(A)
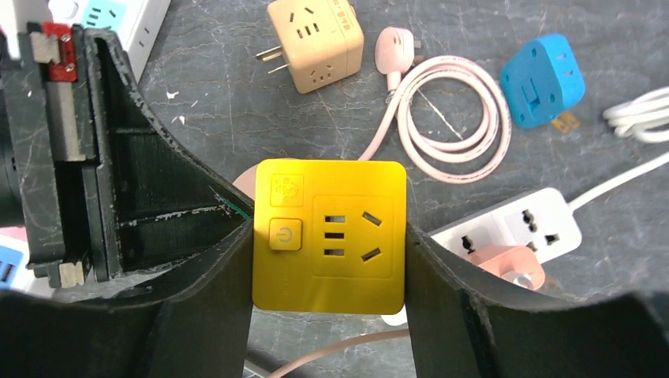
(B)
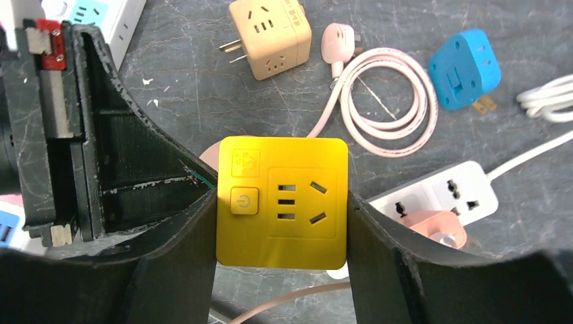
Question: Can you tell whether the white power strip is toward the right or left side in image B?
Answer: right

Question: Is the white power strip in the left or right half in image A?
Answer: right

